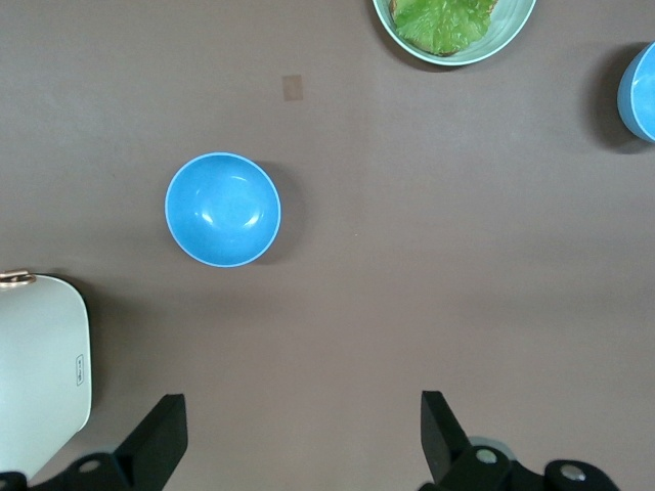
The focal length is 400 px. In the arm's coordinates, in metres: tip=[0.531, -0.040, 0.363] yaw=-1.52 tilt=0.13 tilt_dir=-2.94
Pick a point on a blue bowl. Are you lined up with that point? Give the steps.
Blue bowl: at (223, 210)
Spot straight below the gripper: (317, 236)
Gap right in the picture ≈ -0.119 m
Gap up in the picture ≈ 0.039 m
Picture right, in the arm's axes = (cos(yaw), sin(yaw)) = (cos(-1.52), sin(-1.52)) = (0.051, -0.999)
Picture up, in the arm's axes = (-sin(yaw), cos(yaw)) = (0.999, 0.051)
Move = gap right × picture right + gap up × picture up = -0.119 × (0.051, -0.999) + 0.039 × (0.999, 0.051) = (0.033, 0.121) m
Goal = tip + move = (0.531, -0.040) + (0.033, 0.121) = (0.564, 0.081) m
Distance to move = √(0.033² + 0.121²) = 0.125 m
Lined up (within 0.02 m)? 0.125 ≥ 0.02, so no
